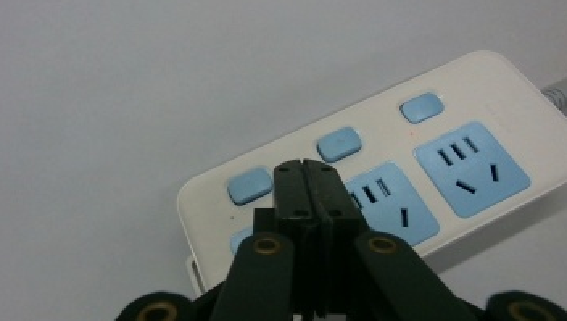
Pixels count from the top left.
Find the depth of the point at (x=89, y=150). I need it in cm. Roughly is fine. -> approximately 19 cm
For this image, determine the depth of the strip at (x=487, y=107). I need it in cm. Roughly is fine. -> approximately 16 cm
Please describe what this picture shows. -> The picture shows a black gripper in front of a white power strip with blue switches and blue sockets, which lies on a plain, pale surface.
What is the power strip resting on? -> The power strip is resting on a plain, pale surface.
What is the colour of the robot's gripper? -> Black, with some brass-coloured parts
